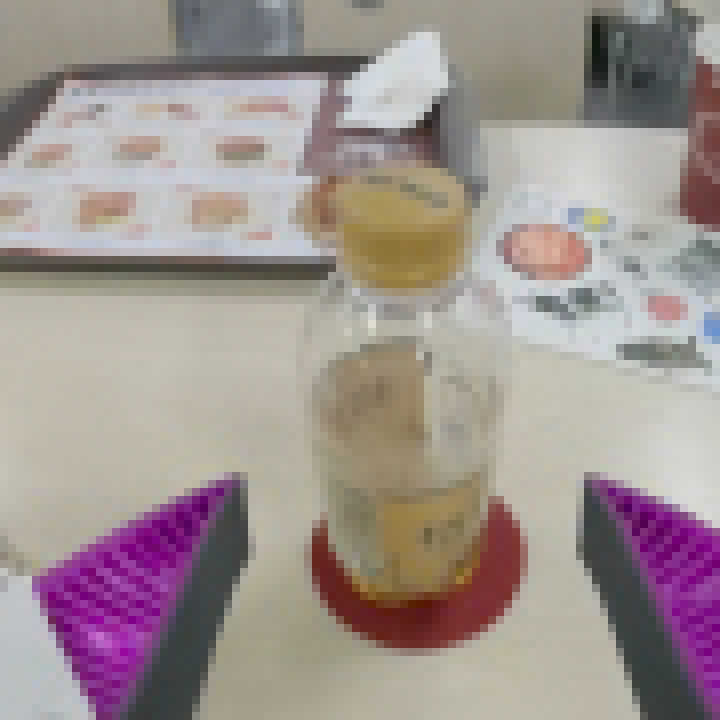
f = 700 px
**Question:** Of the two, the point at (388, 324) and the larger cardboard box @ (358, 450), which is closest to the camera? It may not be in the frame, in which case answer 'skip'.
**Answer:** skip

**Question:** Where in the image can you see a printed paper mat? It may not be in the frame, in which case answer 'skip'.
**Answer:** (660, 308)

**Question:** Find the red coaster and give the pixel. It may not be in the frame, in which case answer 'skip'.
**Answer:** (420, 628)

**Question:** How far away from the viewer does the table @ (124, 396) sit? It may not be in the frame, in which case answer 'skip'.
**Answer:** 36.0 centimetres.

